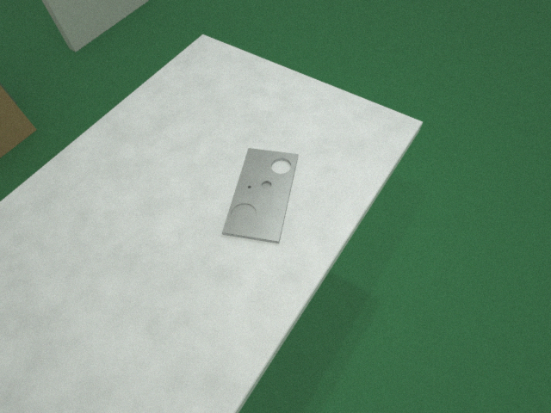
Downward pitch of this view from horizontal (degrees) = 58 degrees
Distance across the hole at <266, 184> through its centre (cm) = 2 cm
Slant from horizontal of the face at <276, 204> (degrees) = 0 degrees
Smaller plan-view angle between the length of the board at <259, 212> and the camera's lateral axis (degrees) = 78 degrees
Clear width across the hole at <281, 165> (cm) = 4 cm
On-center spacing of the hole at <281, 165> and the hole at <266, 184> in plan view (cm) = 6 cm
